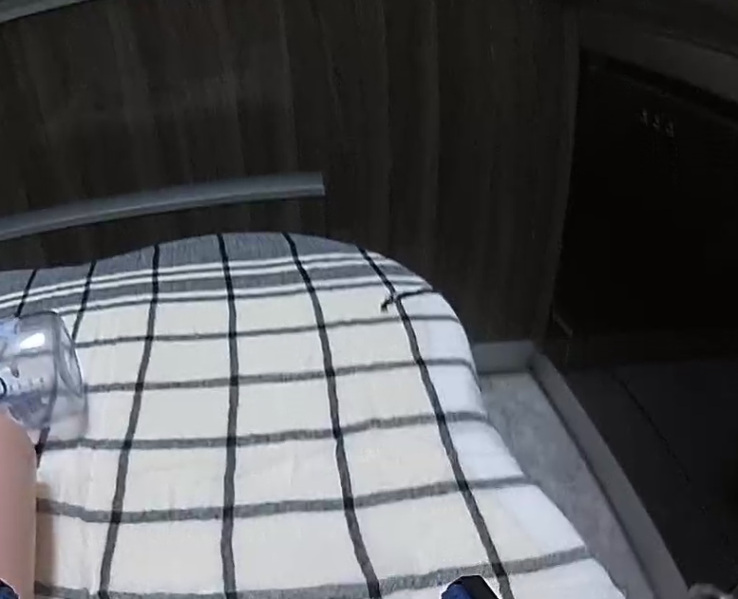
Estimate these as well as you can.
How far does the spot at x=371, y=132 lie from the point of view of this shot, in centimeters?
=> about 85.9 cm
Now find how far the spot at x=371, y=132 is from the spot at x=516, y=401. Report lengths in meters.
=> about 0.556 m
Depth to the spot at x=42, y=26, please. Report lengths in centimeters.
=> about 65.6 cm
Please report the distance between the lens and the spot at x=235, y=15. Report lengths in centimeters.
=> about 72.9 cm
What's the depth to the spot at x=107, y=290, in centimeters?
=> about 45.4 cm
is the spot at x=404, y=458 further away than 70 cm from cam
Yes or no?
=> no
